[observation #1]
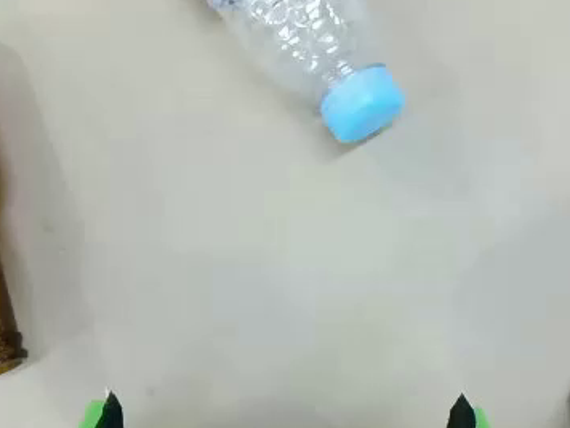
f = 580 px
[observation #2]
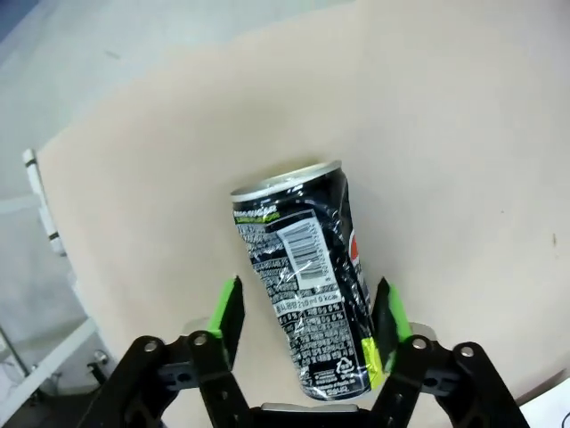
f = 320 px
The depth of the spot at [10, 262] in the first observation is 10.0 inches.
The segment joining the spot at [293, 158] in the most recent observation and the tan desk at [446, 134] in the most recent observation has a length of 3.3 inches.
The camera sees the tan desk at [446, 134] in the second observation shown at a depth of 6.1 inches.
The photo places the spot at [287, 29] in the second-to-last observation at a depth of 9.1 inches.
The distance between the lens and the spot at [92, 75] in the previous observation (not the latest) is 10.6 inches.
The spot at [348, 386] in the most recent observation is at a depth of 5.6 inches.
